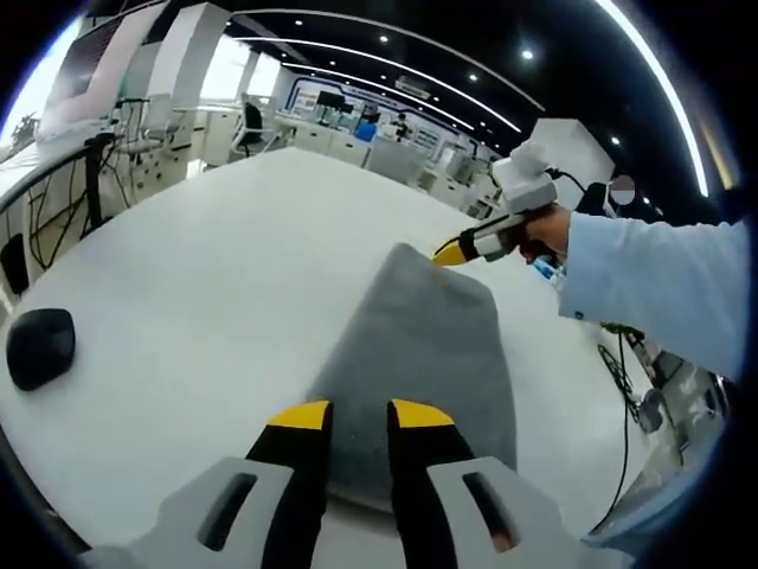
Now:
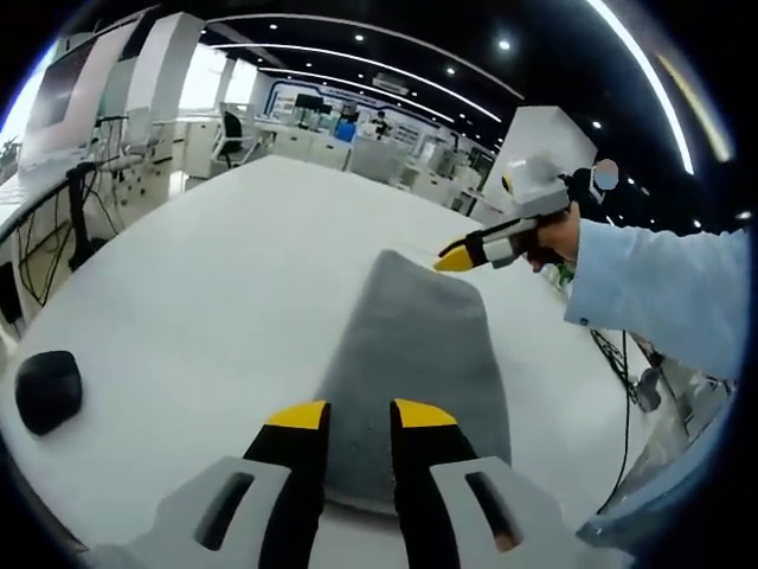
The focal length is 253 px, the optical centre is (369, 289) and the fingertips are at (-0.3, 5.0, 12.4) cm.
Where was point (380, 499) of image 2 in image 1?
[382, 496]
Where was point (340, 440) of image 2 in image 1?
[340, 427]
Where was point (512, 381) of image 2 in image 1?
[519, 380]
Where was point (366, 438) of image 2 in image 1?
[367, 424]
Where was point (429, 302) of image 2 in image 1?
[440, 299]
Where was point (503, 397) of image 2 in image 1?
[511, 394]
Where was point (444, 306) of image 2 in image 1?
[456, 303]
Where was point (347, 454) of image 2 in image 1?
[347, 443]
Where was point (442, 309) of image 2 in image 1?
[453, 306]
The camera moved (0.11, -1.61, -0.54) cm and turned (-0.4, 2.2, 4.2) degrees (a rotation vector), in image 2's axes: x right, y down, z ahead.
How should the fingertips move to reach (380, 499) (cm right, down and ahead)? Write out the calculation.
Same point in image 1: (382, 496)
Lens distortion: too large to triangulate
Depth by eye ≈ 13.2 cm
Right of the camera ≈ 0.8 cm
Down from the camera ≈ 14.8 cm
From the fingertips = (right, down, depth) - fingertips = (0.8, 14.8, 13.2) - (-0.3, 5.0, 12.4) = (1.1, 9.8, 0.8) cm
Would closing now pinch that exact spot? no
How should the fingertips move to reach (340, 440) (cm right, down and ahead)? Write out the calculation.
Same point in image 1: (340, 427)
Lens distortion: too large to triangulate
Depth by eye ≈ 16.3 cm
Right of the camera ≈ -2.2 cm
Down from the camera ≈ 11.2 cm
From the fingertips = (right, down, depth) - fingertips = (-2.2, 11.2, 16.3) - (-0.3, 5.0, 12.4) = (-1.9, 6.2, 3.9) cm
Would closing now pinch that exact spot? no
